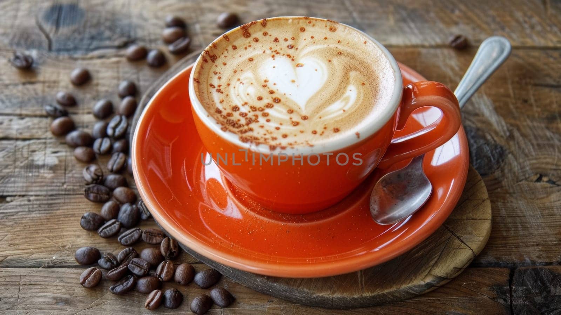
Question: Let me check the distance from the white cup rim located at (321, 146) to the round wooden trivet located at (381, 276).
Answer: ~2.9 inches

Question: What is the depth value of the spot at pixel (436, 48)?
Answer: ~16.7 inches

Question: how far away is the spot at pixel (22, 115) from the camera in this shot
Answer: ~15.5 inches

Question: From where this photo was taken, how far away is the orange saucer?
Answer: ~12.2 inches

